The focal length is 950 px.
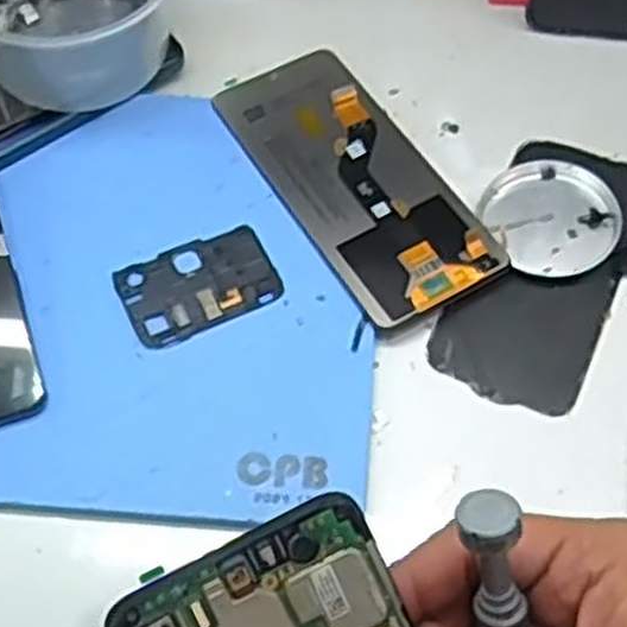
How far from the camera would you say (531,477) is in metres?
0.396

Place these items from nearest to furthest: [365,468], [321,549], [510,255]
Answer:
[321,549] → [365,468] → [510,255]

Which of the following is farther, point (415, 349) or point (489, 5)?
point (489, 5)

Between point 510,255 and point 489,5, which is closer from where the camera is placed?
point 510,255

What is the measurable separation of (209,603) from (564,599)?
0.100 metres

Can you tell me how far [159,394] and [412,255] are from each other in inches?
5.16

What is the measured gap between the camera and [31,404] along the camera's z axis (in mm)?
402

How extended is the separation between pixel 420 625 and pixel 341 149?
260mm

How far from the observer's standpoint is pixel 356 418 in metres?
0.401

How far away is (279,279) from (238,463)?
0.299 ft

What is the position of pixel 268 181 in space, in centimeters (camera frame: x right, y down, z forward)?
(-2.2, -6.5, 46.3)

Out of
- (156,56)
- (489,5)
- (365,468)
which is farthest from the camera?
(489,5)

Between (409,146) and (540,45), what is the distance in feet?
0.366

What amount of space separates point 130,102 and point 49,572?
238 mm

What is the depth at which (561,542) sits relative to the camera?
27.2 cm

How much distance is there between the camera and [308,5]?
53.2 centimetres

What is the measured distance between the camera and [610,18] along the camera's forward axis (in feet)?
1.679

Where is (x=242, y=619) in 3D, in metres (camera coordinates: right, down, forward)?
(-0.019, 0.082, 0.254)

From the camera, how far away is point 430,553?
0.277 meters

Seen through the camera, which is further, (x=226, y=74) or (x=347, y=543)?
(x=226, y=74)

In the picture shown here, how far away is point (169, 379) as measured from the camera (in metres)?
0.409

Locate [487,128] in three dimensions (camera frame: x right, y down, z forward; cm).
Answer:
(9.1, -9.6, 49.3)

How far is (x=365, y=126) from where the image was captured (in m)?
0.477
